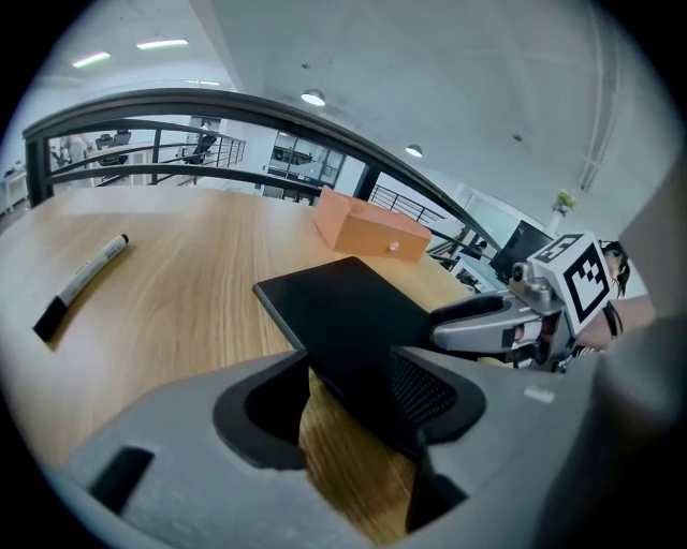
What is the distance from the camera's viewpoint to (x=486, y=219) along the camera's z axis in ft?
14.095

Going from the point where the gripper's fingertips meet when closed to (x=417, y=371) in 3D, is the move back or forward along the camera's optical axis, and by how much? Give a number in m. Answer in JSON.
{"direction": "back", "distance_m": 0.045}

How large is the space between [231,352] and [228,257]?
0.116 m

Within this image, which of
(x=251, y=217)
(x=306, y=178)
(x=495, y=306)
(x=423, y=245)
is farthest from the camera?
(x=306, y=178)

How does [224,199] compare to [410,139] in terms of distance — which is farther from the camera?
[410,139]

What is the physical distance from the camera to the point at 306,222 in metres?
0.331

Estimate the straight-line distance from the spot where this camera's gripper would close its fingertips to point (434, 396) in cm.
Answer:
6.4

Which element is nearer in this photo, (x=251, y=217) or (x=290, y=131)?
(x=251, y=217)

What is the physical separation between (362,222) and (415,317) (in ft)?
0.568

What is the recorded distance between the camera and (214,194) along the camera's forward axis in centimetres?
28.6

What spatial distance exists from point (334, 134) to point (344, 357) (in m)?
0.594

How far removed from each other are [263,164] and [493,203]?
8271 millimetres

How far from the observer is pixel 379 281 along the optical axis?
6.69 inches

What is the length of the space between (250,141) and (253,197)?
681.7 cm

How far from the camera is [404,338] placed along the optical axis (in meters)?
0.126

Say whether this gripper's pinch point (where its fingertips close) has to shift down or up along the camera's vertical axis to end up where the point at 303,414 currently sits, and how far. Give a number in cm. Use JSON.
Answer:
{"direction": "down", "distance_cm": 3.6}

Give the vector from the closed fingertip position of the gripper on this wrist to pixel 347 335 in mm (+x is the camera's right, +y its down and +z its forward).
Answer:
(-9, -5, 7)

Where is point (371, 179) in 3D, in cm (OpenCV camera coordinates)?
(9.5, -37.1, 60.1)

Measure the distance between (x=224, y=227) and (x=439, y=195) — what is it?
95.5cm

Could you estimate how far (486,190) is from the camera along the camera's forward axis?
3517mm

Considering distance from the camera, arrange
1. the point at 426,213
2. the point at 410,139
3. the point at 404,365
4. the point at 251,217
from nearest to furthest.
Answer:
the point at 404,365
the point at 251,217
the point at 410,139
the point at 426,213

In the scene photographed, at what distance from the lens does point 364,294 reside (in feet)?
0.482

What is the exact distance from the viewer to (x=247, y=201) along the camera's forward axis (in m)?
0.316

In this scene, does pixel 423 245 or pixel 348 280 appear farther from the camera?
pixel 423 245

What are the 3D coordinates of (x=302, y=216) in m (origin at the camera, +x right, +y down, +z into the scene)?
(-0.107, -0.128, 0.356)

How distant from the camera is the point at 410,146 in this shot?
12.575 feet

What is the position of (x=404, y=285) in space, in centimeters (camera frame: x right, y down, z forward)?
(9.4, 2.5, 26.6)
